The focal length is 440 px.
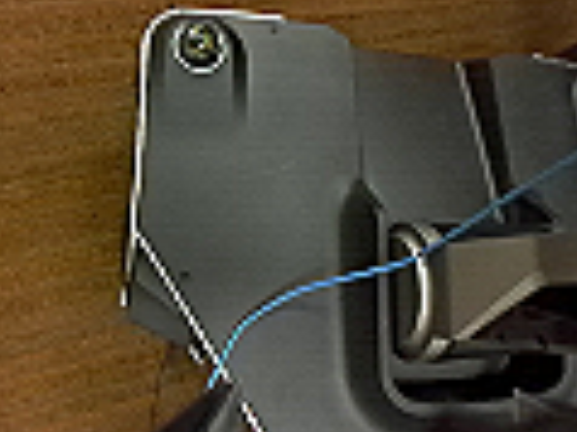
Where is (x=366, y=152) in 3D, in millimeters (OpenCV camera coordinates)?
(87, -71, 488)

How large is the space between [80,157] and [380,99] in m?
0.465

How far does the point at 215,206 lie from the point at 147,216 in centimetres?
6.1

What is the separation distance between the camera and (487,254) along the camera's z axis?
325 mm

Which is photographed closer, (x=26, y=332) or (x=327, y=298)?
(x=327, y=298)

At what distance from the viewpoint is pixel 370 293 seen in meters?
0.405

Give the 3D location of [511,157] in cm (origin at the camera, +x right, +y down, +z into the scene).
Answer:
(27.4, -7.2, 53.1)

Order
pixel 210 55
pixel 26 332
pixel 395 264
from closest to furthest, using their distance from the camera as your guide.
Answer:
pixel 395 264 < pixel 210 55 < pixel 26 332

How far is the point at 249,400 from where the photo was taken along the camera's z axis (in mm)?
377

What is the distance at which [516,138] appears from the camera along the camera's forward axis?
540 mm

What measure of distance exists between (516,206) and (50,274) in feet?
2.146

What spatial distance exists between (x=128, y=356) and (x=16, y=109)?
410 mm

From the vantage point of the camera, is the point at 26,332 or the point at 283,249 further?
the point at 26,332

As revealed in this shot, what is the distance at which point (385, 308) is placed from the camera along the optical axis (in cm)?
38.2

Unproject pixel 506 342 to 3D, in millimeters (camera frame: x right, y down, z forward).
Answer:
(161, 93, 319)

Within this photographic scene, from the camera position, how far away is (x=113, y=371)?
0.666 m

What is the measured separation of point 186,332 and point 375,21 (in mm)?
689

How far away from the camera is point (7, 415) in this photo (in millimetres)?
637

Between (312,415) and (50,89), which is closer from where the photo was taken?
(312,415)

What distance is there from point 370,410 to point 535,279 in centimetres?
18.5

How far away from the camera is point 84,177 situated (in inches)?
27.08

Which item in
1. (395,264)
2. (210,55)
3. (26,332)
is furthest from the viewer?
(26,332)

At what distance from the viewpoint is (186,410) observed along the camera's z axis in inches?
4.23
